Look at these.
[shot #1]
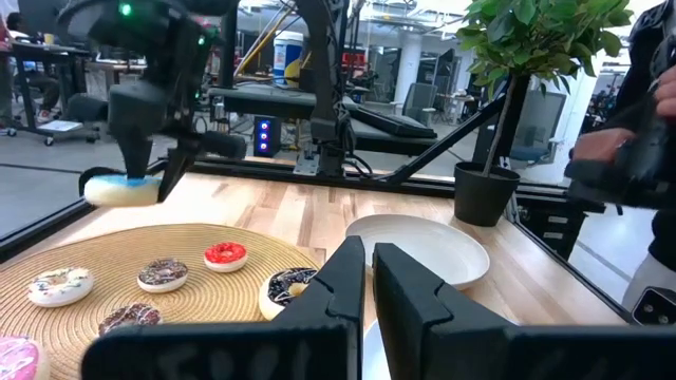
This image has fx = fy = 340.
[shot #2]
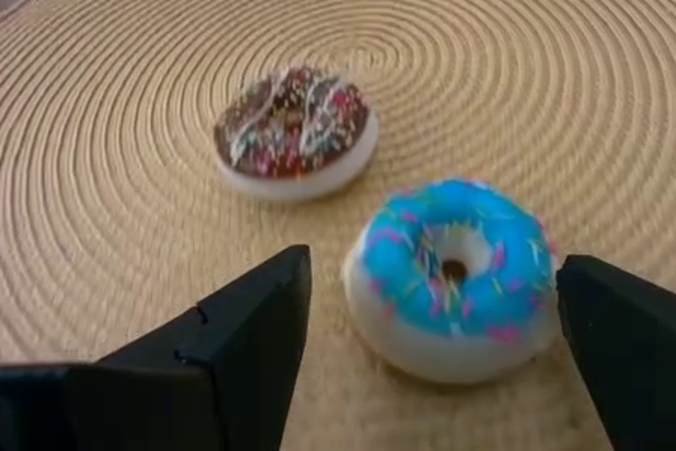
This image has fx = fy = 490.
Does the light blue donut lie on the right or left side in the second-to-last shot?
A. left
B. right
A
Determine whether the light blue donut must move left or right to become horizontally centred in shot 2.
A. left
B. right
A
